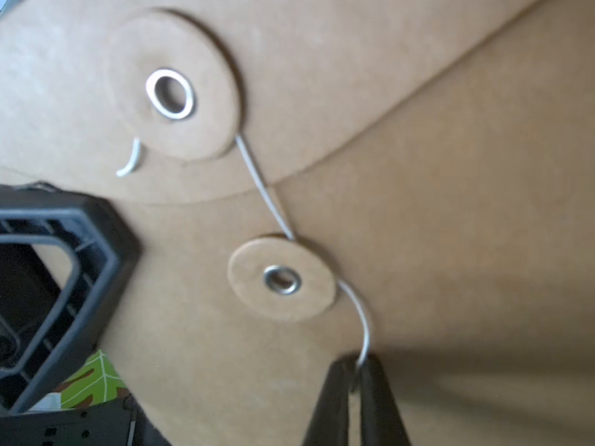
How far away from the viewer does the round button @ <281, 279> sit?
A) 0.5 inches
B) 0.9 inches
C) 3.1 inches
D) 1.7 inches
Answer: C
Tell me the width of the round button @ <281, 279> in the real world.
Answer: 0.9 inches.
